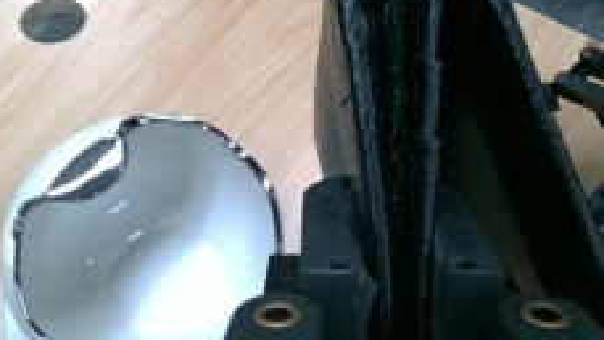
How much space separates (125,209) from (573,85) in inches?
11.13

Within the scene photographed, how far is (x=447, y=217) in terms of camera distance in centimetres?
8.9

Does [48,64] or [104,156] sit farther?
[48,64]

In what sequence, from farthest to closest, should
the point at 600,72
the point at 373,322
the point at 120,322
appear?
the point at 600,72 > the point at 120,322 > the point at 373,322

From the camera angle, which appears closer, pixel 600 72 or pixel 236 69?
pixel 600 72

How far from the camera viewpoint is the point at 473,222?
0.09m

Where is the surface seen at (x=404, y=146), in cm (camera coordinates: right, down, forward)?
(1.6, -0.4, 8.6)

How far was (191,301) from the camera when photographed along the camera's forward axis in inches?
13.18

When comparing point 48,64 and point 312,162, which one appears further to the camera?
point 48,64

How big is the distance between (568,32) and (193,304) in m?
0.38

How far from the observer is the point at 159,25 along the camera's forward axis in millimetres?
460

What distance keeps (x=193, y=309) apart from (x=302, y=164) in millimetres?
127

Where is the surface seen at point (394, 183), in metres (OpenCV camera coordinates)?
(0.014, 0.002, 0.087)

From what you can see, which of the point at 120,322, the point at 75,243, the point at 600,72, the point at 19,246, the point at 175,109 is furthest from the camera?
the point at 175,109

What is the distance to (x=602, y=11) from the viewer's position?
1.34 meters

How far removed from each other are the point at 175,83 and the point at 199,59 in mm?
29

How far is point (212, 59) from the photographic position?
446 mm

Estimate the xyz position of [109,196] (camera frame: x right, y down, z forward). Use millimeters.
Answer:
(-103, 14, 310)

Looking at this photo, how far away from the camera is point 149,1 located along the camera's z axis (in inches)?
18.59

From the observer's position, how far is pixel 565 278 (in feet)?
0.29

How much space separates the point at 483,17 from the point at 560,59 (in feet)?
1.41

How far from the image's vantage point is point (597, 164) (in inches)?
16.32

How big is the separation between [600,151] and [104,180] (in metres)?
0.35
